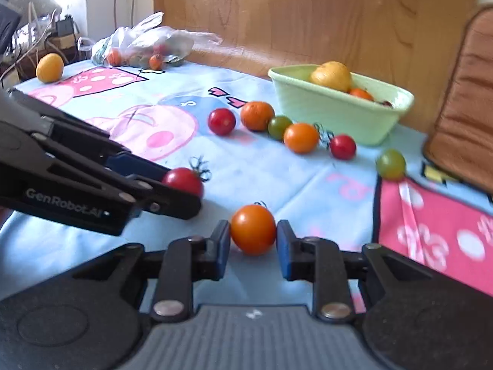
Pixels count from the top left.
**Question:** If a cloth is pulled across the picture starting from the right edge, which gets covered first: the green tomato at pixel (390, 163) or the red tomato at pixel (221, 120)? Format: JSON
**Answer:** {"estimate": "the green tomato"}

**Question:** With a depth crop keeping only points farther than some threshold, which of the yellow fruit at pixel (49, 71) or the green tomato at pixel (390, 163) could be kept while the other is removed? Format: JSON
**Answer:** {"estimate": "the yellow fruit"}

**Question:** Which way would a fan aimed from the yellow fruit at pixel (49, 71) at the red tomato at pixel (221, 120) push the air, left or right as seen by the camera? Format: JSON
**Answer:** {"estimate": "right"}

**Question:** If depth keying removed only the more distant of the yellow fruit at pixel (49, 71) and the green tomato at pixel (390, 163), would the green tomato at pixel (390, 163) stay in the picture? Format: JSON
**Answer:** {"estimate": "yes"}

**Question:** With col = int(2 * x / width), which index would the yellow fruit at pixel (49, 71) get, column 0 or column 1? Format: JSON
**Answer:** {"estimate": "column 0"}

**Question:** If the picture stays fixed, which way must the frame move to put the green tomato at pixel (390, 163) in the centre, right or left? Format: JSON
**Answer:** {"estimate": "right"}

